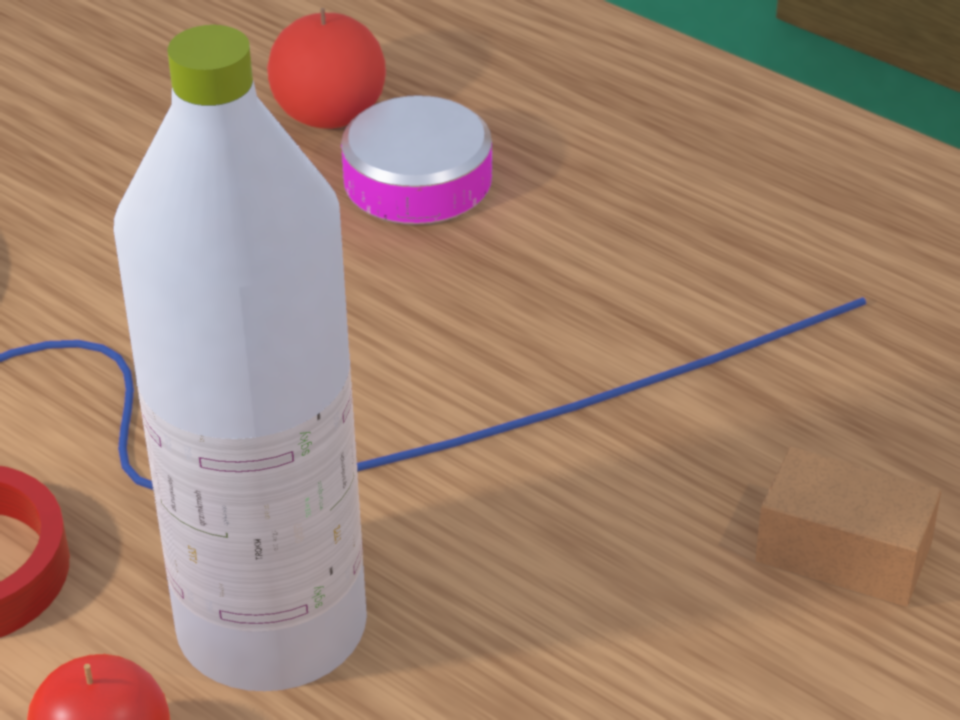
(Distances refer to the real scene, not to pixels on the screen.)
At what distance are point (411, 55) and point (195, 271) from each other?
0.56m

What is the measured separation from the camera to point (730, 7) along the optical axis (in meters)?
2.97

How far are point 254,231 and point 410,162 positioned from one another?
1.320 feet

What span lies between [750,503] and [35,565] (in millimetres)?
341

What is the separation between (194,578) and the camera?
92.9 centimetres

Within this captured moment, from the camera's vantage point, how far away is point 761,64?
9.393 feet

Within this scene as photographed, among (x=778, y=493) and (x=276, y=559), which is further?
(x=778, y=493)

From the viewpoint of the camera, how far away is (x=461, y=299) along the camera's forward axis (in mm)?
1170

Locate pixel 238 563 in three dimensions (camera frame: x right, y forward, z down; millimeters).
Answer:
(-102, 912, 86)

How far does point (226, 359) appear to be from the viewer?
83.6 cm

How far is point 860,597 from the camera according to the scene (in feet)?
3.29

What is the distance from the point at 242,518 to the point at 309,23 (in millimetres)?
451

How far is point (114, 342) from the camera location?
1.15 m

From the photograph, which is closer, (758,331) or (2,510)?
(2,510)

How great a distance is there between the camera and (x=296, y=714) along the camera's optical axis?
95.6cm

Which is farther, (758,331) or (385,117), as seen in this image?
(385,117)

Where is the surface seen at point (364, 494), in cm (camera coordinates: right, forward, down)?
(-5.6, 105.9, 6.6)
